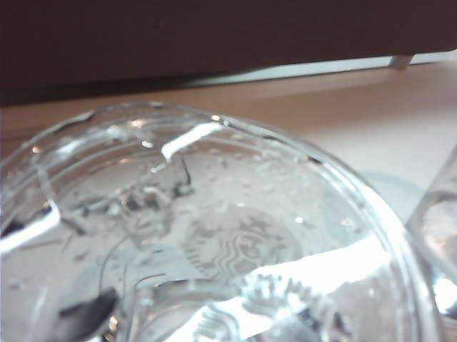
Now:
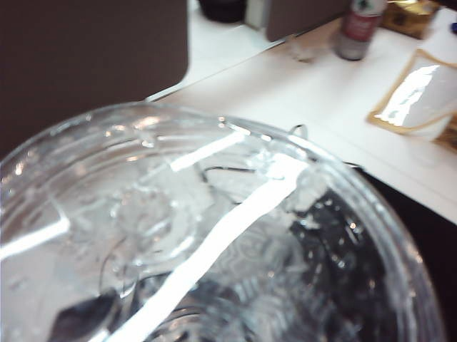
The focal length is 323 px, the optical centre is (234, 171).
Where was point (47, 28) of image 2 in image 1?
out of view
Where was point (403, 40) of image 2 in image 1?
out of view
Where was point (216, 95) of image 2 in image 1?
out of view
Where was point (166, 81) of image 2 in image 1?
[447, 43]
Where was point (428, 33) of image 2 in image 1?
out of view
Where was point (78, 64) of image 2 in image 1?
out of view
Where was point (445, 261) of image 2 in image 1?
out of view
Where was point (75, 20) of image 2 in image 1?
out of view
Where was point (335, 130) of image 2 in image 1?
out of view
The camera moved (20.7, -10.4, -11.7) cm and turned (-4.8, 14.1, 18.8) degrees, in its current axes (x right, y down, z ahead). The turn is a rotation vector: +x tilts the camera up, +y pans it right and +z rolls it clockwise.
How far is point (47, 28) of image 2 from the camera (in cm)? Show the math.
Same point in image 1: out of view, so can't triangulate
Estimated depth ≈ 37.5 cm
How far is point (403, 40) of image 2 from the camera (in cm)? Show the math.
Same point in image 1: out of view, so can't triangulate
Estimated depth ≈ 79.8 cm
